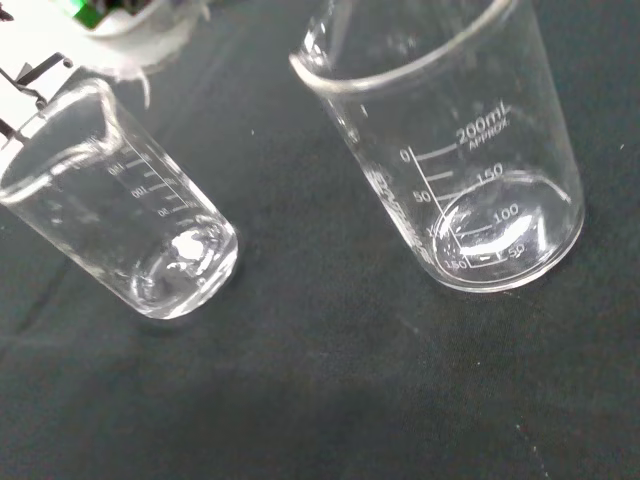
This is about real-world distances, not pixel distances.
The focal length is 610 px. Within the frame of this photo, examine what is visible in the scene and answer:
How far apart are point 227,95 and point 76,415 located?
24.1 cm

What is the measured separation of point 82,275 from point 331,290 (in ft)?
0.596

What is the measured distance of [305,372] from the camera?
0.783 ft

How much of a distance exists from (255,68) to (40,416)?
0.268 m

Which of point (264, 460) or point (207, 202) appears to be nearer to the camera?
point (264, 460)

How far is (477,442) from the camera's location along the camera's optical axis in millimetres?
189

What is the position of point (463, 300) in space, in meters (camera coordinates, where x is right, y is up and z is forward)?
(0.052, -0.022, 0.225)

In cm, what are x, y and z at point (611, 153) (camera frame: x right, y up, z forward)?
(11.1, 3.4, 23.7)

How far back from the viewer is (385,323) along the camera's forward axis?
23.6 centimetres

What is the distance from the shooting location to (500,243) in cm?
20.7

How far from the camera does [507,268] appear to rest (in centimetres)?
21.4

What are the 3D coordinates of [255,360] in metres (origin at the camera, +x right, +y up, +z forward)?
(-0.028, -0.050, 0.255)

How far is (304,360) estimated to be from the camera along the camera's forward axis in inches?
9.55

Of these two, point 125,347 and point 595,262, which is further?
point 125,347

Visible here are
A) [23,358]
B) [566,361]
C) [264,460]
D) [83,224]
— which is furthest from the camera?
[23,358]

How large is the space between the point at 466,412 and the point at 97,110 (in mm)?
186

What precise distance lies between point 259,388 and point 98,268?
92 mm

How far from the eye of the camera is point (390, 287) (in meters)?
0.246

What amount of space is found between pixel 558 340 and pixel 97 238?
18.6 cm

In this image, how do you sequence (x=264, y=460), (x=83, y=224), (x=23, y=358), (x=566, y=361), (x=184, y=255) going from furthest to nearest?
(x=23, y=358)
(x=184, y=255)
(x=83, y=224)
(x=264, y=460)
(x=566, y=361)

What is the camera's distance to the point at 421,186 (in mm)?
189

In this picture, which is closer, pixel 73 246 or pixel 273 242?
pixel 73 246

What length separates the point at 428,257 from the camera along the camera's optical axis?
22.2cm
